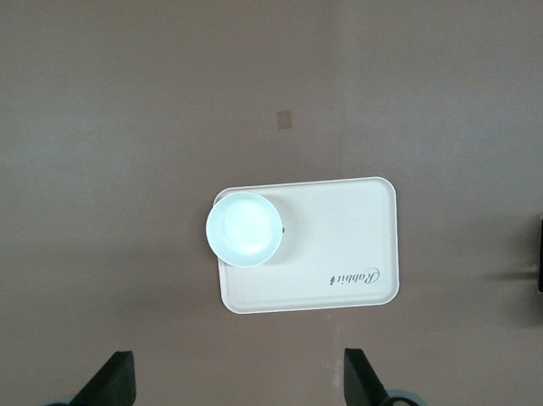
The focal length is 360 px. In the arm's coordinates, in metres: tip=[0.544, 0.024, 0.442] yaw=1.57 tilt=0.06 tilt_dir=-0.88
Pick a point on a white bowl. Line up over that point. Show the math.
White bowl: at (243, 225)
Going straight down, the gripper lands at: (268, 228)
Gap right in the picture ≈ -0.042 m
Gap up in the picture ≈ 0.005 m
Picture right, in the arm's axes = (cos(yaw), sin(yaw)) = (cos(1.57), sin(1.57)) = (0.001, 1.000)
Picture up, in the arm's axes = (-sin(yaw), cos(yaw)) = (-1.000, 0.001)
Move = gap right × picture right + gap up × picture up = -0.042 × (0.001, 1.000) + 0.005 × (-1.000, 0.001) = (-0.005, -0.042) m
Target = tip + move = (0.544, 0.024) + (-0.005, -0.042) = (0.539, -0.018) m
Distance to move = √((-0.005)² + (-0.042)²) = 0.042 m
Lined up before the move (within 0.02 m)? 0.042 ≥ 0.02, so no
